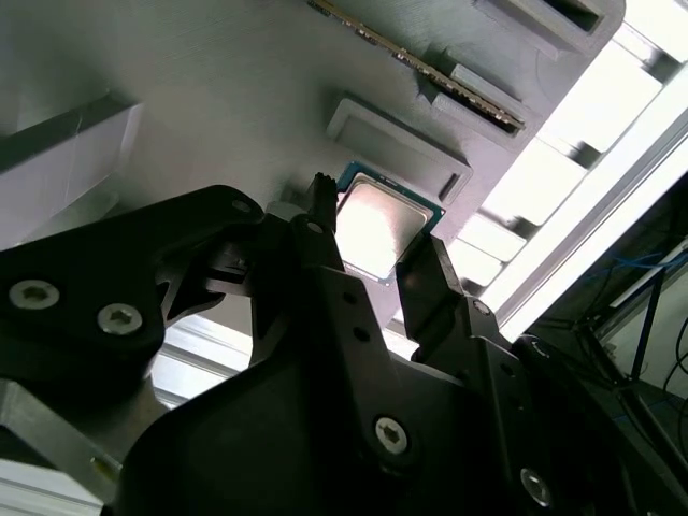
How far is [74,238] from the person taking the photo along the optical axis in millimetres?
79

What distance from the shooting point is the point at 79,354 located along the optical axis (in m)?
0.06

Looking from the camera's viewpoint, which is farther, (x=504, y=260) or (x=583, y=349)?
(x=583, y=349)

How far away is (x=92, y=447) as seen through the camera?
59 millimetres

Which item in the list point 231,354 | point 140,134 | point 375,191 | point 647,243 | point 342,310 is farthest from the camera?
point 647,243

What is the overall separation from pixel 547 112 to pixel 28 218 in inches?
7.19

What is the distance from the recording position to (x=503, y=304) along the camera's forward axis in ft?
0.73

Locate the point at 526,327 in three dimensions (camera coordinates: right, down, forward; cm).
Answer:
(9.9, 3.9, 22.8)

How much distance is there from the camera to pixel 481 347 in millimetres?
101

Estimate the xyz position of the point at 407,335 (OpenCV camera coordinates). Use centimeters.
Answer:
(2.1, 2.7, 14.1)

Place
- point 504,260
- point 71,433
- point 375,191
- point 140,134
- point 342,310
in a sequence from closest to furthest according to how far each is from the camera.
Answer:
1. point 71,433
2. point 342,310
3. point 375,191
4. point 140,134
5. point 504,260

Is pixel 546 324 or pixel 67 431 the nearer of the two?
pixel 67 431

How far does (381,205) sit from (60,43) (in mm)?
132

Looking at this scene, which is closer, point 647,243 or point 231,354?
point 231,354

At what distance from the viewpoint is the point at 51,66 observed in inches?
6.24

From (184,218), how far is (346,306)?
1.69 inches

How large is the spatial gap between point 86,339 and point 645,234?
1385 mm

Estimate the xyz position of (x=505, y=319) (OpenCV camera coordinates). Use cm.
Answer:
(8.8, 3.5, 22.8)

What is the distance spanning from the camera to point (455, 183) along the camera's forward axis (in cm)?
16.8

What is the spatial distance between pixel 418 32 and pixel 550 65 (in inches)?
1.99

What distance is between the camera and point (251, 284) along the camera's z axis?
0.371 ft

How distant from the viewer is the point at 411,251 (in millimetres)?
159

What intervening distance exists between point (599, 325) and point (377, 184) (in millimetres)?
1310
